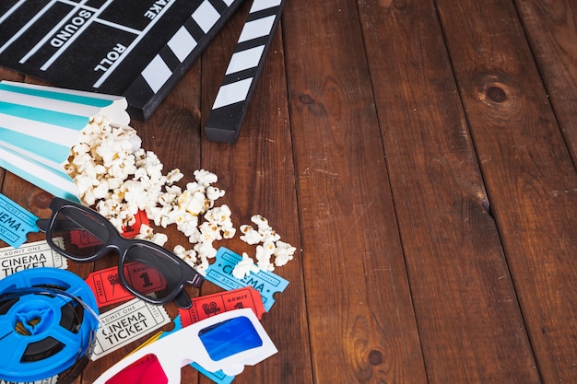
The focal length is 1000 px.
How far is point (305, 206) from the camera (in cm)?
93.4
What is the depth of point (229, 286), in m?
0.88
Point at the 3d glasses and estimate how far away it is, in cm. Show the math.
Position in the image: (135, 254)
Opposite edges: (41, 219), (190, 300)
Size in pixels = sqrt((190 - 41)**2 + (300 - 219)**2) = 170 px
True size ~ 14.9 cm
Distance = focal length * true size / size in pixels = 1000 * 14.9 / 170 = 87.6 cm
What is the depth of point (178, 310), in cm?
86.6
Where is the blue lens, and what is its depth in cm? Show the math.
Position in the image: (229, 338)
Opposite edges: (202, 343), (257, 332)
Size in pixels = sqrt((257 - 202)**2 + (343 - 332)**2) = 56 px
True size ~ 4.8 cm
Distance = focal length * true size / size in pixels = 1000 * 4.8 / 56 = 85.7 cm
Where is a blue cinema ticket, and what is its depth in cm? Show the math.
Position in the image: (252, 280)
Opposite edges: (210, 264), (282, 291)
Size in pixels = sqrt((282 - 210)**2 + (291 - 264)**2) = 77 px
True size ~ 6.8 cm
Distance = focal length * true size / size in pixels = 1000 * 6.8 / 77 = 88.3 cm
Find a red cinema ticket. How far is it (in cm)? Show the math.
Position in the image: (222, 305)
Opposite edges: (180, 313), (260, 296)
Size in pixels = sqrt((260 - 180)**2 + (313 - 296)**2) = 82 px
True size ~ 7.2 cm
Distance = focal length * true size / size in pixels = 1000 * 7.2 / 82 = 87.8 cm
